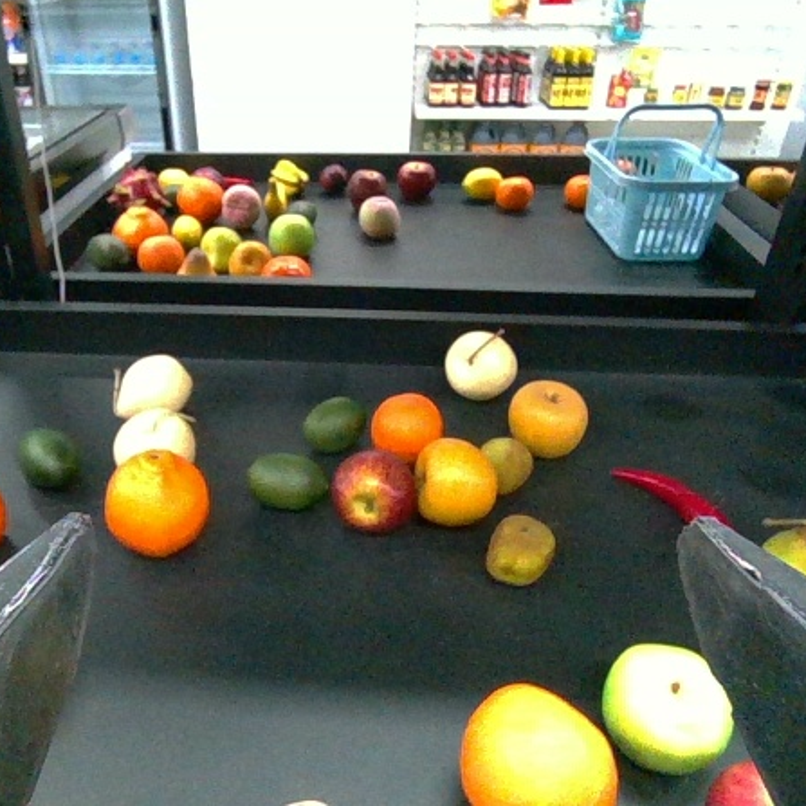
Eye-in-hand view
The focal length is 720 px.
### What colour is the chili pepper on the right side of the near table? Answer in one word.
Red

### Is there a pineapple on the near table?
No, there isn't.

### Report the depth value at the yellow-orange fruit at pixel (536, 751). Give it in millimeters. Reply in plain English.
Roughly 438 mm.

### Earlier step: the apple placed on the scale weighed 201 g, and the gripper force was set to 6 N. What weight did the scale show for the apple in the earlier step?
The scale showed 201 g for the apple.

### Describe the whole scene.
Various fruits and a chili pepper are spread over a dark surface, with the two gripper fingers showing at the left and right edges. Behind it is another dark display with more fruit and a plastic basket. Further back there are shelves of bottles and jars, like in a shop.

